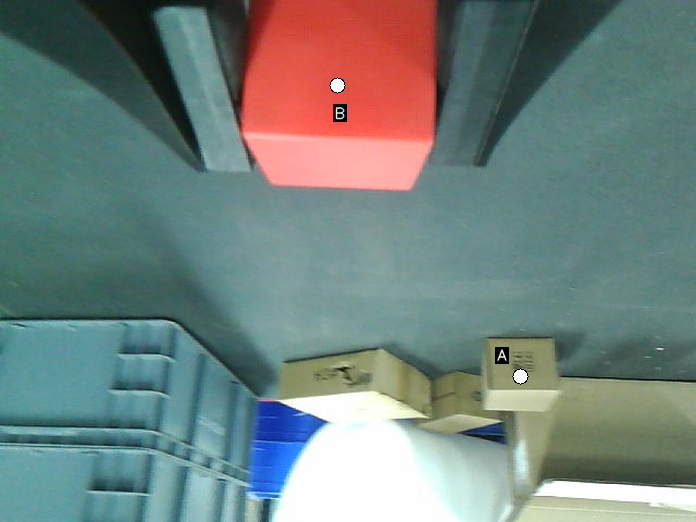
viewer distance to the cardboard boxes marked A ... 92 cm.
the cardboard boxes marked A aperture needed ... 12 cm.
